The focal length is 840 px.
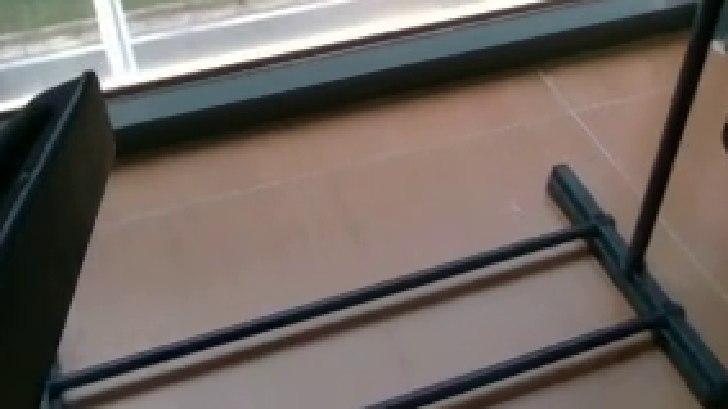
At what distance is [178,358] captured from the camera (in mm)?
651

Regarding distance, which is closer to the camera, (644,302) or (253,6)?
(644,302)

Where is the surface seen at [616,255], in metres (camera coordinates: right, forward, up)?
(0.211, 0.706, -0.042)

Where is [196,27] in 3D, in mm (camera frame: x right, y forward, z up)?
(-187, 934, 200)

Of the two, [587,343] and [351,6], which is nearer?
[587,343]

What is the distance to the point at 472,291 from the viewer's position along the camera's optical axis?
27.50 inches

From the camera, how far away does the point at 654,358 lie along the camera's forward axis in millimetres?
661

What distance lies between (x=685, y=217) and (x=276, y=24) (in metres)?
0.483

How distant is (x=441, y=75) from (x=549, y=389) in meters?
0.372

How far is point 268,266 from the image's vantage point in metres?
0.712

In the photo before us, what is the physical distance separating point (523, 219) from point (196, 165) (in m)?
0.307

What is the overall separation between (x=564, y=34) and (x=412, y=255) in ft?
1.147

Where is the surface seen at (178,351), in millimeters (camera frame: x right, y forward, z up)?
(-139, 646, -110)

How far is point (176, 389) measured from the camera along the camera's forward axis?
2.082 feet

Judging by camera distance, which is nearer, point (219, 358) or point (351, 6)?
point (219, 358)

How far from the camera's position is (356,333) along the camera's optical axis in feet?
2.196

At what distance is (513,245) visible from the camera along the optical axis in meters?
0.716

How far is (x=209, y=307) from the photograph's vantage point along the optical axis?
682 millimetres

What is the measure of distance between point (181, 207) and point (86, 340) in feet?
0.496

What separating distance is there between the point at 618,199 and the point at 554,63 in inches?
8.29

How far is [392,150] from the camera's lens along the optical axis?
2.662ft
